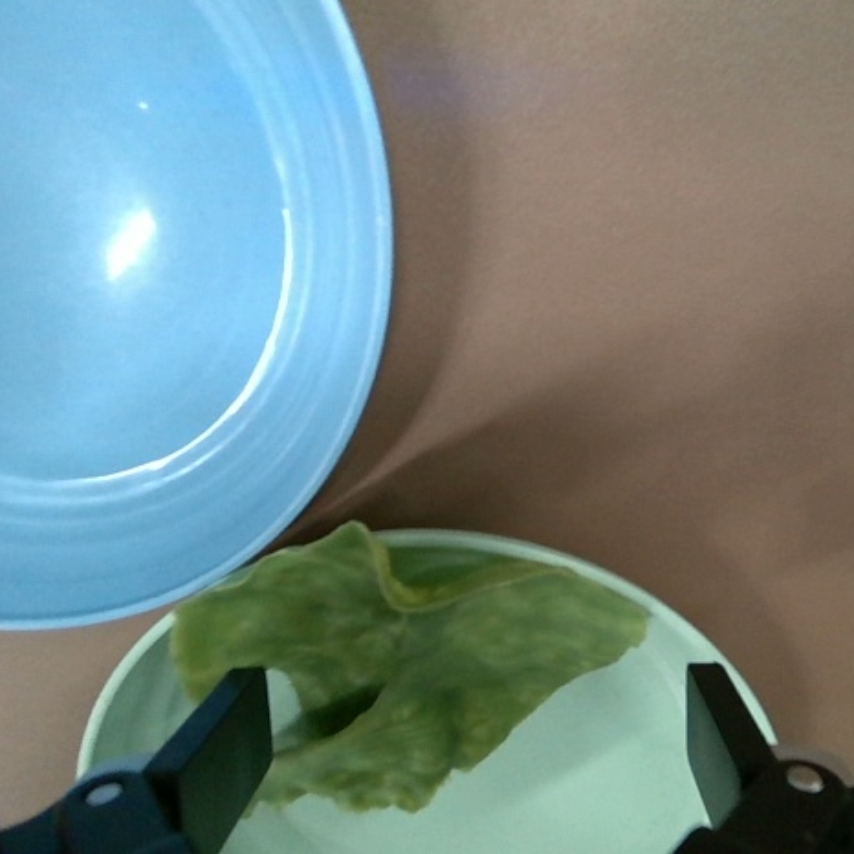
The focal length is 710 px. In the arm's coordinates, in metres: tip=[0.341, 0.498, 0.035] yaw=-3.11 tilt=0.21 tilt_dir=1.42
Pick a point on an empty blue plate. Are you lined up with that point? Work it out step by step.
Empty blue plate: pixel (101, 284)
Spot straight below the gripper: (485, 631)
Error right in the picture ≈ -0.093 m
Error up in the picture ≈ 0.086 m
Picture right, in the arm's axes = (cos(yaw), sin(yaw)) = (cos(-3.11), sin(-3.11)) = (-1.000, -0.032)
Picture up, in the arm's axes = (-sin(yaw), cos(yaw)) = (0.032, -1.000)
Move = error right × picture right + error up × picture up = -0.093 × (-1.000, -0.032) + 0.086 × (0.032, -1.000) = (0.096, -0.083) m
Goal = tip + move = (0.341, 0.498) + (0.096, -0.083) = (0.437, 0.415) m
Length of the move = √(0.096² + (-0.083)²) = 0.127 m
Lined up (within 0.02 m)? 0.127 ≥ 0.02, so no
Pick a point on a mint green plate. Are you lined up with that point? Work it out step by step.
Mint green plate: pixel (614, 783)
Spot straight below the gripper: (485, 631)
Error right in the picture ≈ 0.036 m
Error up in the picture ≈ -0.066 m
Picture right, in the arm's axes = (cos(yaw), sin(yaw)) = (cos(-3.11), sin(-3.11)) = (-1.000, -0.032)
Picture up, in the arm's axes = (-sin(yaw), cos(yaw)) = (0.032, -1.000)
Move = error right × picture right + error up × picture up = 0.036 × (-1.000, -0.032) + (-0.066) × (0.032, -1.000) = (-0.038, 0.065) m
Goal = tip + move = (0.341, 0.498) + (-0.038, 0.065) = (0.303, 0.563) m
Length of the move = √((-0.038)² + 0.065²) = 0.075 m
Lined up (within 0.02 m)? 0.075 ≥ 0.02, so no
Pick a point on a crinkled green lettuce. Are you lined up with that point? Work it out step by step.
Crinkled green lettuce: pixel (413, 680)
Spot straight below the gripper: (485, 631)
Error right in the picture ≈ -0.019 m
Error up in the picture ≈ -0.014 m
Picture right, in the arm's axes = (cos(yaw), sin(yaw)) = (cos(-3.11), sin(-3.11)) = (-1.000, -0.032)
Picture up, in the arm's axes = (-sin(yaw), cos(yaw)) = (0.032, -1.000)
Move = error right × picture right + error up × picture up = -0.019 × (-1.000, -0.032) + (-0.014) × (0.032, -1.000) = (0.019, 0.015) m
Goal = tip + move = (0.341, 0.498) + (0.019, 0.015) = (0.360, 0.513) m
Length of the move = √(0.019² + 0.015²) = 0.024 m
Lined up (within 0.02 m)? 0.024 ≥ 0.02, so no
